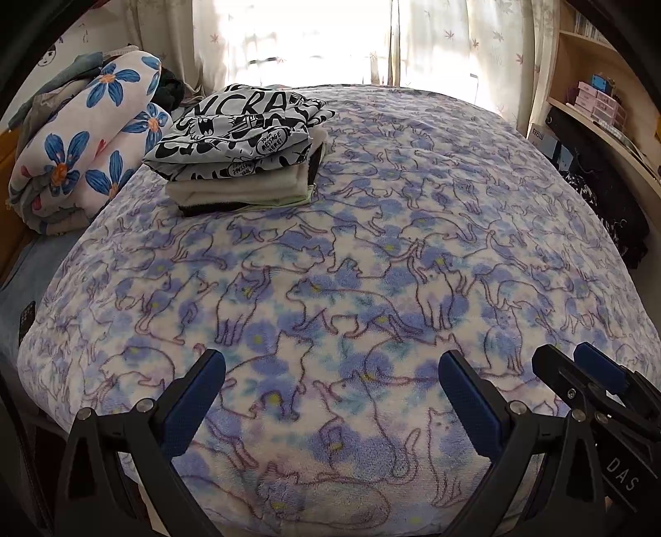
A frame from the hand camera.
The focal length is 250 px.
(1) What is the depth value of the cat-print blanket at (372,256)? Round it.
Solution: Its depth is about 34 cm.
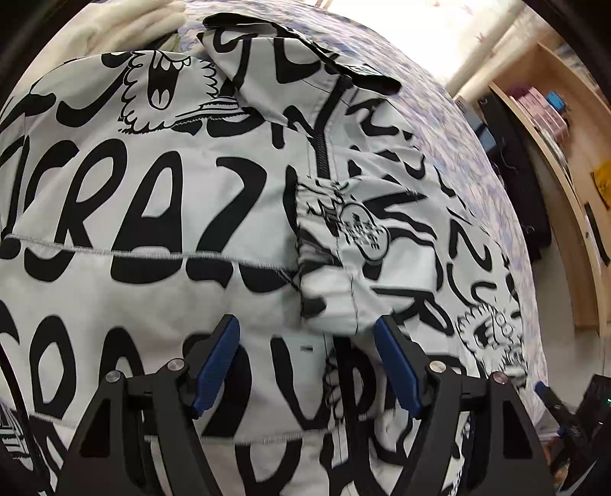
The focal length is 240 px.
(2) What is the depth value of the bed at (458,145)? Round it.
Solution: Its depth is about 40 cm.
